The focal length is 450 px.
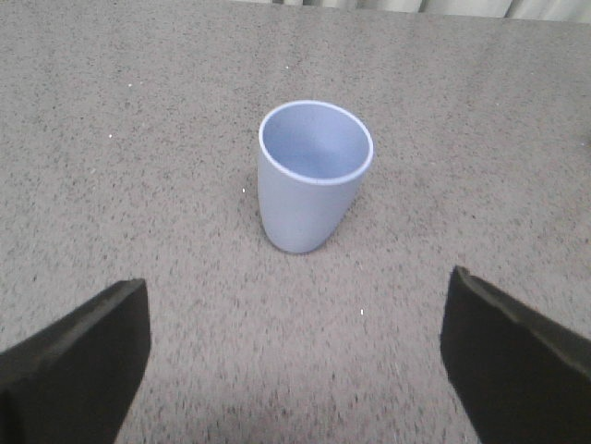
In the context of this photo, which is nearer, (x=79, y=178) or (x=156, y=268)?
(x=156, y=268)

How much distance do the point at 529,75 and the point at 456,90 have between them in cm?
11.9

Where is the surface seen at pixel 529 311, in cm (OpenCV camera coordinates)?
(4.3, 2.0, 8.4)

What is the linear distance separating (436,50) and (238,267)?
1.349ft

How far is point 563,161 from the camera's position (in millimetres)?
488

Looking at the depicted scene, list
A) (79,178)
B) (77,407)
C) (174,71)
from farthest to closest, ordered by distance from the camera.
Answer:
1. (174,71)
2. (79,178)
3. (77,407)

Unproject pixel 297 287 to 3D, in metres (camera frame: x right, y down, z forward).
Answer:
(0.001, 0.066, 0.351)

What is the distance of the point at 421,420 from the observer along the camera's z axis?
0.304 m

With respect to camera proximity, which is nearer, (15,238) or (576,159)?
(15,238)

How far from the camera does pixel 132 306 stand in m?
0.095

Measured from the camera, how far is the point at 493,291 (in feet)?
0.303

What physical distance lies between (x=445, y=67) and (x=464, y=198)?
0.213 meters

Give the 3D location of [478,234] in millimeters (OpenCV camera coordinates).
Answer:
(164, 30, 408)

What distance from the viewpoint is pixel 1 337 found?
0.980 feet

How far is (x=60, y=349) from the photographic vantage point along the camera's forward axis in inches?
2.86

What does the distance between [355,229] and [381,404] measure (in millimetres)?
141

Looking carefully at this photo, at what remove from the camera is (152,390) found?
0.291 meters

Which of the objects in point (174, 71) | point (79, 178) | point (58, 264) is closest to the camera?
point (58, 264)

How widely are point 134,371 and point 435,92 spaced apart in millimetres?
508

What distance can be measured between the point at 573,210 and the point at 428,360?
0.234m

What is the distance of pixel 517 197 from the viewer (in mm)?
444

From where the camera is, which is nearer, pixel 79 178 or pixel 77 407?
pixel 77 407

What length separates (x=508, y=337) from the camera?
0.083 metres
